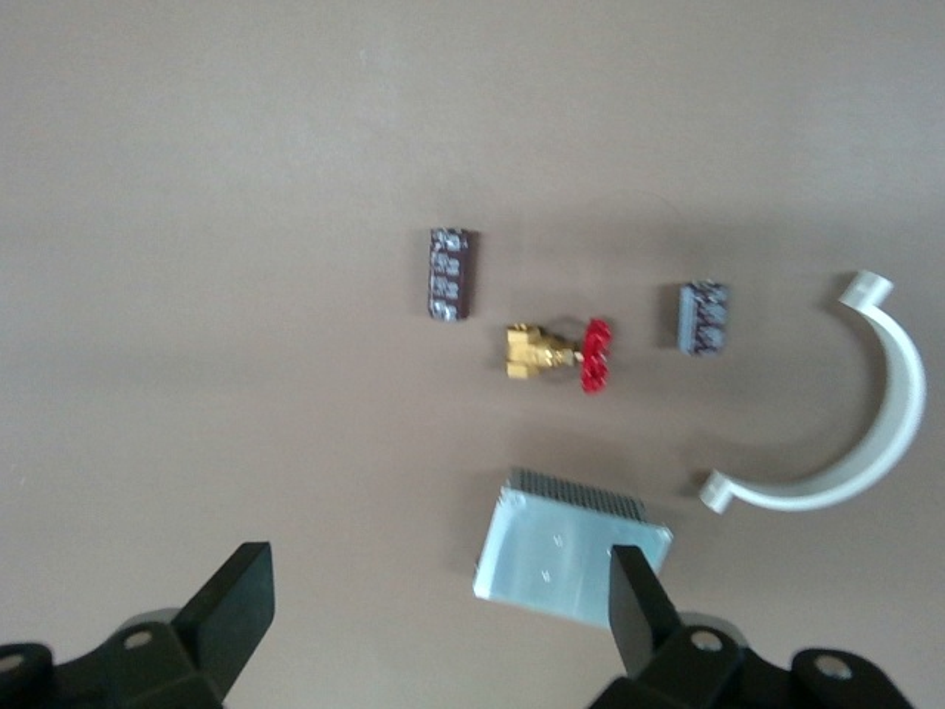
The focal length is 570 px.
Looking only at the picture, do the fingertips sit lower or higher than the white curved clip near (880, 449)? lower
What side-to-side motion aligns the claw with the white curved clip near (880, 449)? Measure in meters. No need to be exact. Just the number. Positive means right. +0.30
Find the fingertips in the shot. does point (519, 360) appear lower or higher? higher
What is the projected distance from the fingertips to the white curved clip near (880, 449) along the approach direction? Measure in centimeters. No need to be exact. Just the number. 24
